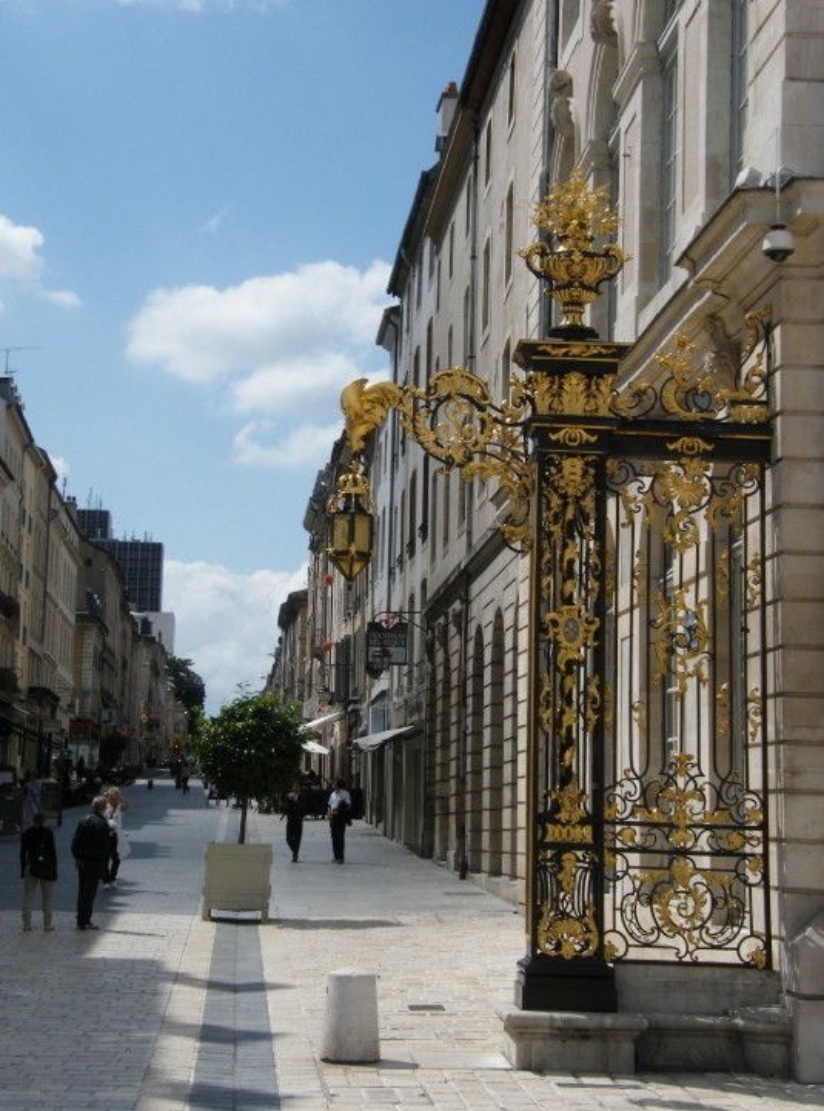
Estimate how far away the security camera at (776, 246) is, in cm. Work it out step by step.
Edges: (777, 224), (777, 263)
Physical size ≈ 24.0 cm
Size in the image = 263 − 224 = 39 px
Focal length ≈ 1760 px
Depth = focal length × physical size / size in the image = 1760 × 24.0 / 39 = 1083.1 cm
